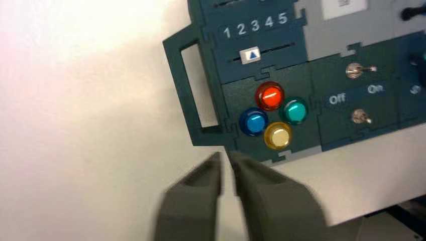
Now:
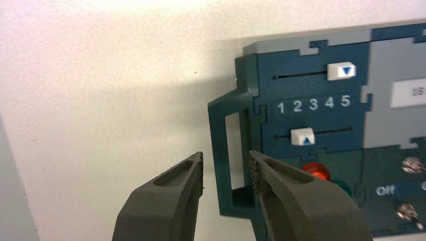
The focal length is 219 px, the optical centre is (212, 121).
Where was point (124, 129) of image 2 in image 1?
[31, 138]
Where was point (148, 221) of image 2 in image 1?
on the gripper
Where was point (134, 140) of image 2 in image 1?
[43, 146]
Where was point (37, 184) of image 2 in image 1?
out of view
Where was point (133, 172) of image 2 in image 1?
[52, 176]
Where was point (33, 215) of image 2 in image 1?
out of view
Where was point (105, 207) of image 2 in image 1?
[36, 215]
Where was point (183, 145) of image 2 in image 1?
[88, 140]
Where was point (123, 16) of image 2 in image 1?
out of view
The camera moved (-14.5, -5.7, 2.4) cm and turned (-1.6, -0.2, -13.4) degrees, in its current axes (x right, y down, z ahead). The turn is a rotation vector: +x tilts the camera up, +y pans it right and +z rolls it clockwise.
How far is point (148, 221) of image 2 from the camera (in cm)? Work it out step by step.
Same point in image 1: it moves with the camera, so can't triangulate
Depth by eye ≈ 7.0 cm
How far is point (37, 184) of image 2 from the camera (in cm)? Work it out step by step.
Same point in image 1: out of view, so can't triangulate
Depth by eye ≈ 31.1 cm
